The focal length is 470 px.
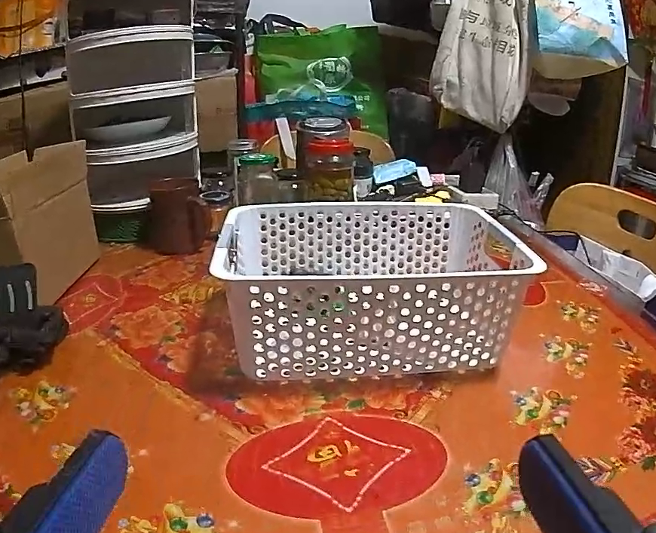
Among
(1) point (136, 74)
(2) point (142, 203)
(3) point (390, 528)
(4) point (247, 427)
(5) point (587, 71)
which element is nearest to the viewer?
(3) point (390, 528)

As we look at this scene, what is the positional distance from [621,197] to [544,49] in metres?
0.369

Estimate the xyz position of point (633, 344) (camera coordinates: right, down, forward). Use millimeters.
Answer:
(395, 93, 501)

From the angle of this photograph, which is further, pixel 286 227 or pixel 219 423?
pixel 286 227

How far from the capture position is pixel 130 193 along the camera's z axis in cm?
74.8

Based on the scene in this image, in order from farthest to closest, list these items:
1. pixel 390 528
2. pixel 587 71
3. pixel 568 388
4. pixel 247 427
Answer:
1. pixel 587 71
2. pixel 568 388
3. pixel 247 427
4. pixel 390 528

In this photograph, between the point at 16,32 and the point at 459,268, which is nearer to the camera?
the point at 459,268

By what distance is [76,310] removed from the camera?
55.5 cm

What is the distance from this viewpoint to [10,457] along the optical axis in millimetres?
316

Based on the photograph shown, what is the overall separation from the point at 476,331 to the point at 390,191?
523 mm

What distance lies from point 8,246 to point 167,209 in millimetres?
268

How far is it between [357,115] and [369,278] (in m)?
1.040

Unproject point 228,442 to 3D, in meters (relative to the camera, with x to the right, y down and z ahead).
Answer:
(-0.083, 0.147, 0.365)

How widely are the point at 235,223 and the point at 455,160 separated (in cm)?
91.8

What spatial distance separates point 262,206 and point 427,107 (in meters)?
1.022

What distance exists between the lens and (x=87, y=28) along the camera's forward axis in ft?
2.138

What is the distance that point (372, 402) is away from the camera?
41.8cm

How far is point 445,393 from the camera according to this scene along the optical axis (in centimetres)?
42.7

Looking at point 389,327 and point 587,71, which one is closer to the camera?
point 389,327

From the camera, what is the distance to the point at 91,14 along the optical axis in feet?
2.131

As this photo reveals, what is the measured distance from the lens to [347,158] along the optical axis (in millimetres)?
858

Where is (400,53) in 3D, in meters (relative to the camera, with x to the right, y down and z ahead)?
(0.239, -0.711, 1.428)

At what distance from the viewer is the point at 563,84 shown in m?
1.031
